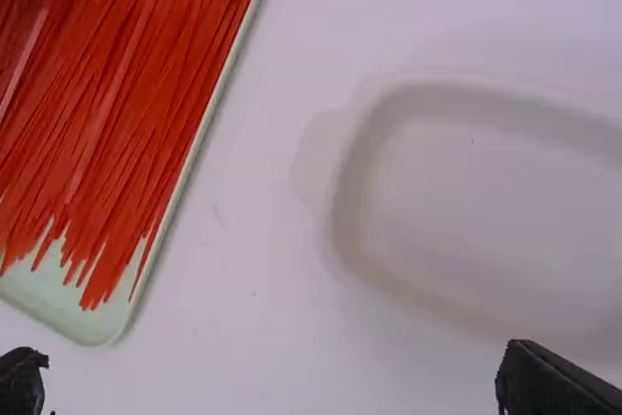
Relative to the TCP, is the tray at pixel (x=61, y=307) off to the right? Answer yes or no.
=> no
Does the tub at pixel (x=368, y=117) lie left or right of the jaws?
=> right
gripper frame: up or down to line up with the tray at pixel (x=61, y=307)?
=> down
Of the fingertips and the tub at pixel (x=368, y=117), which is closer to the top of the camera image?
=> the tub at pixel (x=368, y=117)
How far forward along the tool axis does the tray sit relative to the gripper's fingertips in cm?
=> 22.5
